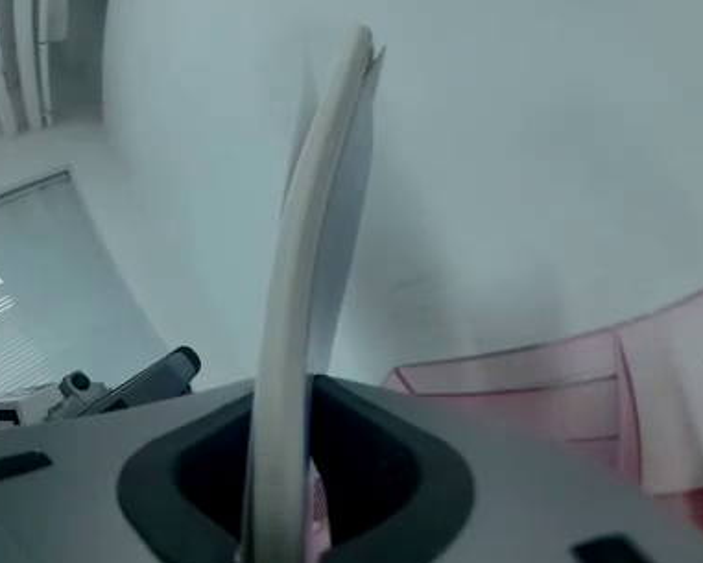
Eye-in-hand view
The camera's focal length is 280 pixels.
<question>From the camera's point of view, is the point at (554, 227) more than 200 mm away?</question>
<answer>yes</answer>
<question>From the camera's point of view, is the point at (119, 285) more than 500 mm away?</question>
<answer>yes</answer>
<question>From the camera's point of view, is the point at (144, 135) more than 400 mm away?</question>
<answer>yes</answer>
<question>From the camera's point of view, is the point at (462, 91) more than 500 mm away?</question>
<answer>no</answer>
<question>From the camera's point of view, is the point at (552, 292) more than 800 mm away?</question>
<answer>no</answer>
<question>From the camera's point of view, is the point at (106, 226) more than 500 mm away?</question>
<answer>yes</answer>
